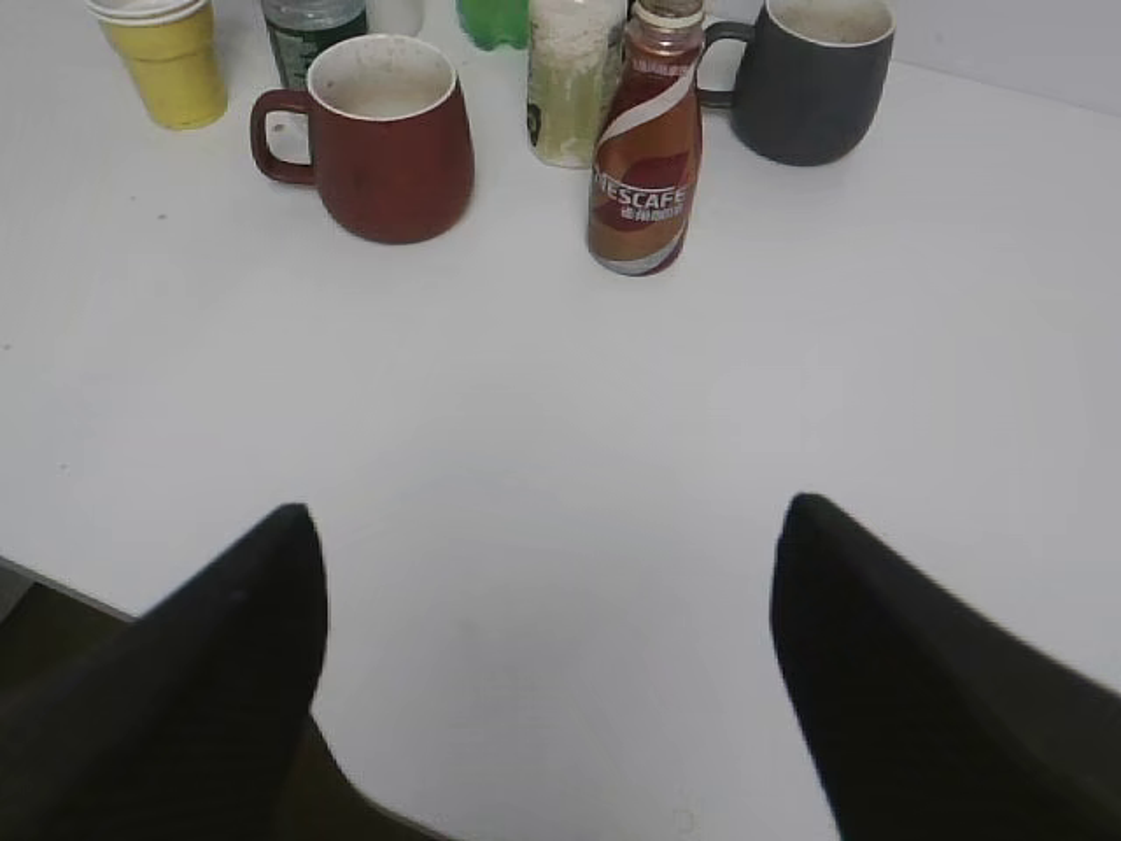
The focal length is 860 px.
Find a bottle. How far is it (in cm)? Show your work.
Location: (648, 149)
Edge pixels: (604, 128), (701, 143)
Span in pixels = √((701 − 604)² + (143 − 128)²) = 98 px
Actual span ≈ 4.8 cm
Distance from the camera = focal length × actual span ÷ span in pixels = 860 × 4.8 ÷ 98 = 42.1 cm
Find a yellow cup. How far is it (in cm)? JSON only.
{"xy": [169, 56], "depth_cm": 49.3}
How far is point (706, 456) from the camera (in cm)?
40.8
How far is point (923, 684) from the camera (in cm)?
7.8
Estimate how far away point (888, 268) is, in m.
0.489
